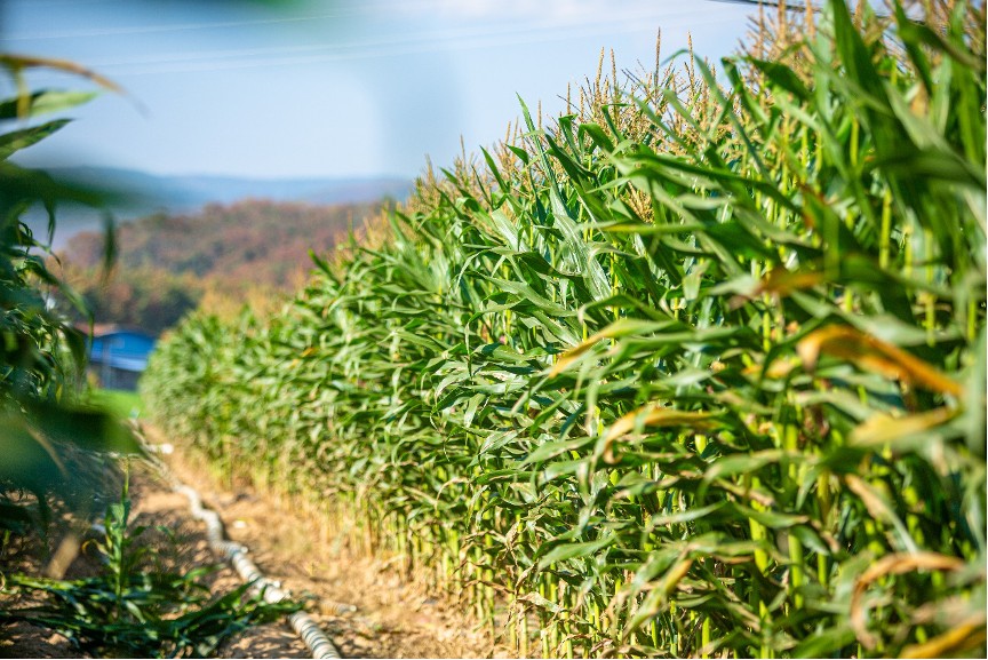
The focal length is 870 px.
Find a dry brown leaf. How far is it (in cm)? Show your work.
Position in the image: (874, 357)
Opposite edges: (803, 339), (963, 388)
Size in pixels = √((963 − 803)² + (388 − 339)²) = 167 px
Physical size ≈ 44.8 cm
Distance = focal length × physical size ÷ size in pixels = 870 × 44.8 ÷ 167 = 233.4 cm
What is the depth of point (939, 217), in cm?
241.2
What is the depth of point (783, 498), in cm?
265.9
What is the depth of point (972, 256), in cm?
243.4
